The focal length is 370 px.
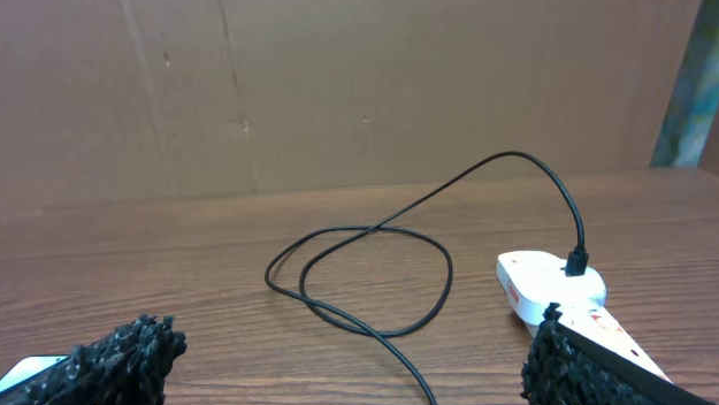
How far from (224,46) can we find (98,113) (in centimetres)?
23.9

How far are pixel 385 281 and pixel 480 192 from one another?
257 mm

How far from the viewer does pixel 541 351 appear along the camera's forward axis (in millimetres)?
92

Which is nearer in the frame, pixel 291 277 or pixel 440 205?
pixel 291 277

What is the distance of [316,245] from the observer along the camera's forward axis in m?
0.47

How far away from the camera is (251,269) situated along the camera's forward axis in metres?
0.44

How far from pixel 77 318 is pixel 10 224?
0.36 meters

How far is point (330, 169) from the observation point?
61.8 cm

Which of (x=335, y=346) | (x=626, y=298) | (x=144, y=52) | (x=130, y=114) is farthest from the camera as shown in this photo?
(x=130, y=114)

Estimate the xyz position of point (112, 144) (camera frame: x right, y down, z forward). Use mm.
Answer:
(-408, -96, 604)

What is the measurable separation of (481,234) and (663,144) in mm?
380

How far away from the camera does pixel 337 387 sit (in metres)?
0.29

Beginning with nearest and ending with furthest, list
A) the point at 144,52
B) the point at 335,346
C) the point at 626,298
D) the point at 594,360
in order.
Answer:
1. the point at 594,360
2. the point at 335,346
3. the point at 626,298
4. the point at 144,52

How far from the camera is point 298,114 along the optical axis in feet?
1.91

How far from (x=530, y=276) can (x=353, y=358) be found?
0.533 ft

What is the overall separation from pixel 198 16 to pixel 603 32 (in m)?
0.58

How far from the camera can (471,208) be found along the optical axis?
20.90 inches

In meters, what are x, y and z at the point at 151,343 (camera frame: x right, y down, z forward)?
(-0.048, 0.032, 0.084)

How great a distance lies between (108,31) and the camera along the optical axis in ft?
1.75

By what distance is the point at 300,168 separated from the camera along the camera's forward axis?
2.028 feet

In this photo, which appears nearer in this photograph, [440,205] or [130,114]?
[440,205]

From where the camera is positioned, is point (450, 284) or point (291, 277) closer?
point (450, 284)

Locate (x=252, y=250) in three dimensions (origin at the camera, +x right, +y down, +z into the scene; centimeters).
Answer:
(-13.6, 6.1, 47.5)
